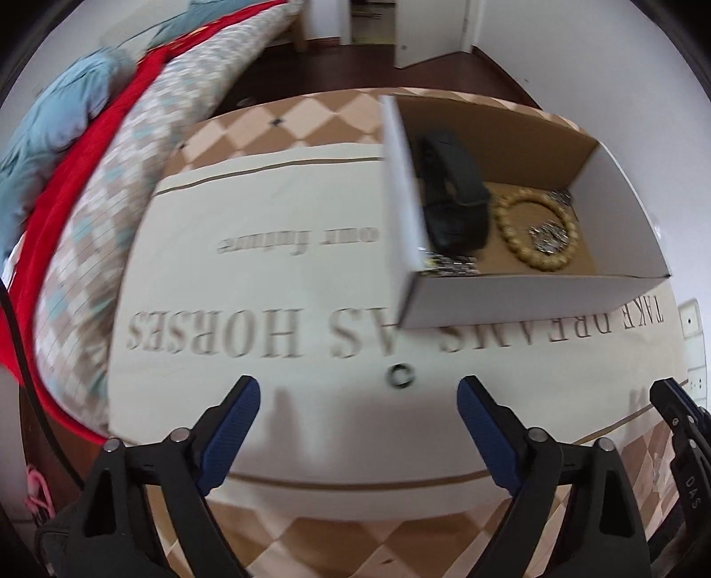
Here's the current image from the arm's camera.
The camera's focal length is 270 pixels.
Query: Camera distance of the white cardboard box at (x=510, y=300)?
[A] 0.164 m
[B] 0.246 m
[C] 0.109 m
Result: C
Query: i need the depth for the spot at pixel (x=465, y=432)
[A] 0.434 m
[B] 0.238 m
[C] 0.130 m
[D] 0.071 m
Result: C
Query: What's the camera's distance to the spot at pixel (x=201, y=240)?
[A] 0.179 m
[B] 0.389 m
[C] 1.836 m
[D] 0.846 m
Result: A
